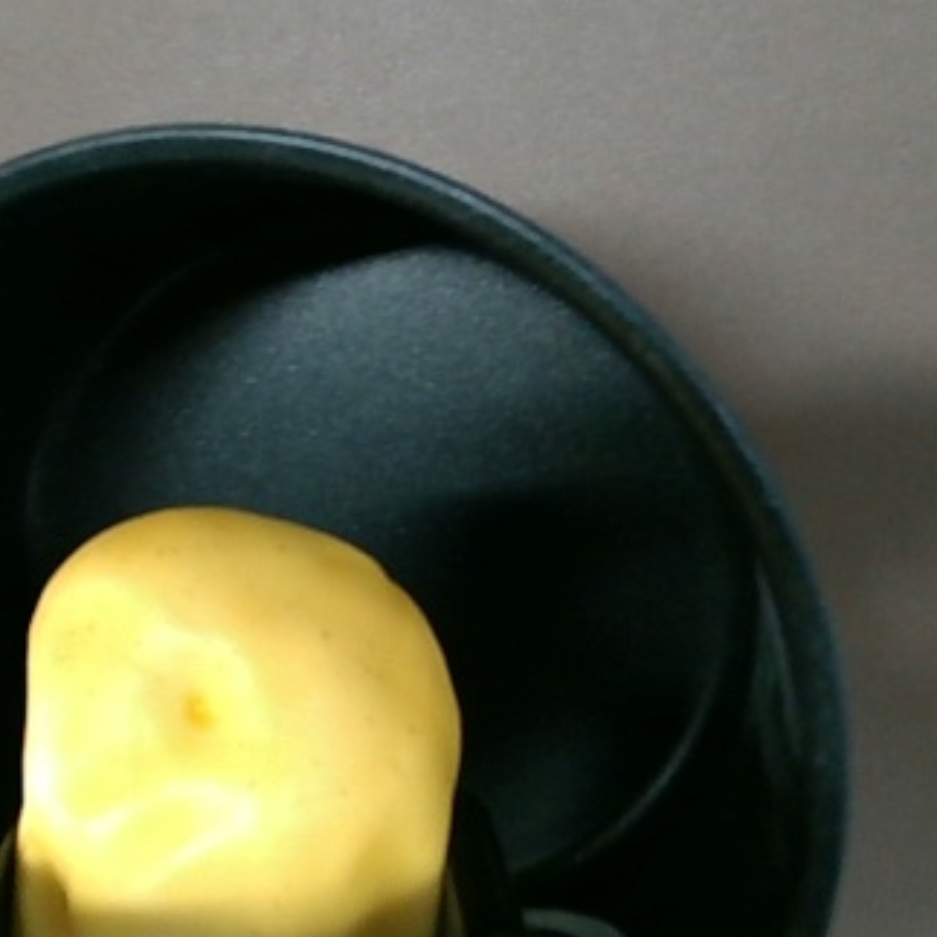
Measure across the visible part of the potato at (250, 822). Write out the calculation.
True size ≈ 5.0 cm
Opposite edges: (22, 817), (451, 828)
Size in the image = sqrt((451 - 22)^2 + (828 - 817)^2) = 429 px
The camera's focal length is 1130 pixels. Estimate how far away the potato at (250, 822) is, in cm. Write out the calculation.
Distance from the camera = focal length * true size / size in the image = 1130 * 5.0 / 429 = 13.2 cm
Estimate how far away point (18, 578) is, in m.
0.213
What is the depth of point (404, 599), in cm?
14.2
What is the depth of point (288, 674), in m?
0.128
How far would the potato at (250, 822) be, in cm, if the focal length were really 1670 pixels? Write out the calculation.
Distance from the camera = focal length * true size / size in the image = 1670 * 5.0 / 429 = 19.5 cm
